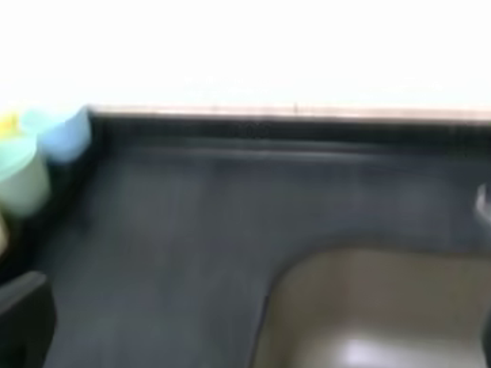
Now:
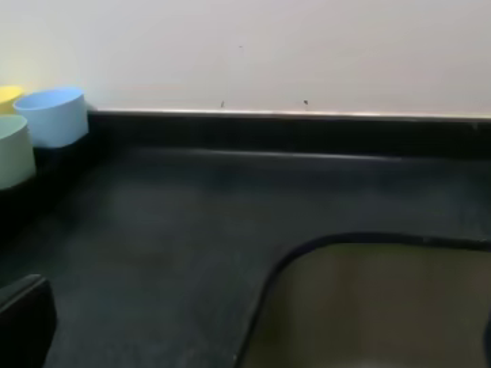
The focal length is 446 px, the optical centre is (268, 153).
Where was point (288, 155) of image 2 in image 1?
[281, 154]
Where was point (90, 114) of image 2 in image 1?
[91, 118]
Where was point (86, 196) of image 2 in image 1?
[99, 206]
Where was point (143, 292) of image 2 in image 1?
[164, 310]
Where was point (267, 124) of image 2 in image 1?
[261, 125]
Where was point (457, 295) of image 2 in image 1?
[427, 303]
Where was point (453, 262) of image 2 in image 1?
[425, 270]
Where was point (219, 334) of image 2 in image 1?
[232, 350]
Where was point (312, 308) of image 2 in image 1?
[307, 320]
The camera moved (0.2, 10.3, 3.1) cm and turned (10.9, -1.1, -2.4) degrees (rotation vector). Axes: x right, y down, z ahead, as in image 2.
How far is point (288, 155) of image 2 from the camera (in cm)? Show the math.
In image 1: (281, 154)
Lens distortion: small
With the camera's turn undone = (281, 154) rotated by (-10.9, 1.1, 2.4) degrees = (288, 241)
Shift in y = 241 − 155 = 86 px
Pixels from centre = 241 − 153 = 88 px
Depth = (focal length × move down − pixels from centre × move ahead) ÷ shift = (446 × 10.3 − 88 × 3.1) ÷ 86 = (4593.8 − 272.8) ÷ 86 = 4321 ÷ 86 = 50.2 cm
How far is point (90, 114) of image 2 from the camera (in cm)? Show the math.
In image 1: (91, 118)
Lens distortion: small
With the camera's turn undone = (91, 118) rotated by (-10.9, 1.1, 2.4) degrees = (100, 196)
Shift in y = 196 − 114 = 82 px
Pixels from centre = 196 − 153 = 43 px
Depth = (focal length × move down − pixels from centre × move ahead) ÷ shift = (446 × 10.3 − 43 × 3.1) ÷ 82 = (4593.8 − 133.3) ÷ 82 = 4460.5 ÷ 82 = 54.4 cm
